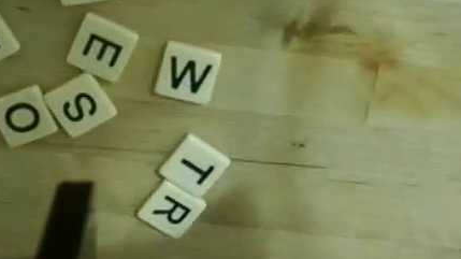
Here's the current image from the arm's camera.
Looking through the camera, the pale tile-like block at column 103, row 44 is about 10 inches away.
